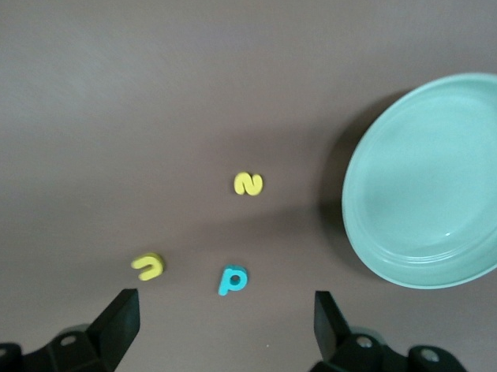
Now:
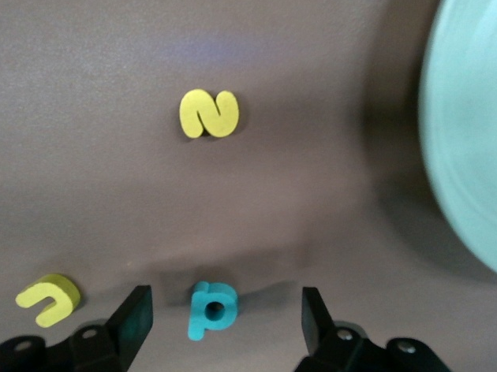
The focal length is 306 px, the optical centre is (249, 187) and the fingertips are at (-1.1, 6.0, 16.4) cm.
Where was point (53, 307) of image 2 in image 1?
[150, 270]
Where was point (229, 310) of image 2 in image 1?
[243, 280]
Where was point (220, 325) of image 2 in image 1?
[237, 288]
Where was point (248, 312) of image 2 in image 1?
[252, 282]
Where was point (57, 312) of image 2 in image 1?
[152, 273]
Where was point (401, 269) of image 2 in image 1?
[331, 266]
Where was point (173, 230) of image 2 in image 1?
[219, 236]
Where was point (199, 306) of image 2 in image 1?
[227, 276]
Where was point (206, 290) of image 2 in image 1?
[231, 268]
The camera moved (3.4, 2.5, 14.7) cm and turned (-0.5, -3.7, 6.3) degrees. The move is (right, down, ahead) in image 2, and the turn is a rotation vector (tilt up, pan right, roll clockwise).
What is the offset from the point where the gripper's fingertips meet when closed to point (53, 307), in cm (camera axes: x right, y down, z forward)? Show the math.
Match in image 1: (150, 270)
Lens distortion: small
With the camera's turn undone = (150, 270) rotated by (0.5, 3.7, -6.3) degrees = (181, 275)
Disparity in x = 181 - 53 = 128 px
Pixels from centre = 181 - 249 = -68 px
Depth = (focal length * move right - pixels from centre * move ahead) / disparity = (306 * 3.4 - (-68) * 14.7) / 128 = (1040.4 - (-999.6)) / 128 = 2040 / 128 = 15.9 cm
Right of the camera = (x - centre x) * depth / focal length = (53 - 249) * 15.9 / 306 = -10.2 cm
Down from the camera = (y - centre y) * depth / focal length = (307 - 187) * 15.9 / 306 = 6.2 cm
Offset = (right, down, depth) - fingertips = (-10.2, 6.2, 15.9) - (-1.1, 6.0, 16.4) = (-9.1, 0.2, -0.5) cm
Would the fingertips close on that exact spot? no
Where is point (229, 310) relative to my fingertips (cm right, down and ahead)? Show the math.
Match in image 1: (243, 280)
Lens distortion: small
With the camera's turn undone = (243, 280) rotated by (0.5, 3.7, -6.3) degrees = (273, 276)
Disparity in x = 273 - 229 = 44 px
Pixels from centre = 273 - 249 = 24 px
Depth = (focal length * move right - pixels from centre * move ahead) / disparity = (306 * 3.4 - 24 * 14.7) / 44 = (1040.4 - 352.8) / 44 = 687.6 / 44 = 15.6 cm
Right of the camera = (x - centre x) * depth / focal length = (229 - 249) * 15.6 / 306 = -1.0 cm
Down from the camera = (y - centre y) * depth / focal length = (310 - 187) * 15.6 / 306 = 6.3 cm
Offset = (right, down, depth) - fingertips = (-1.0, 6.3, 15.6) - (-1.1, 6.0, 16.4) = (0.1, 0.3, -0.8) cm
Would the fingertips close on that exact spot? yes
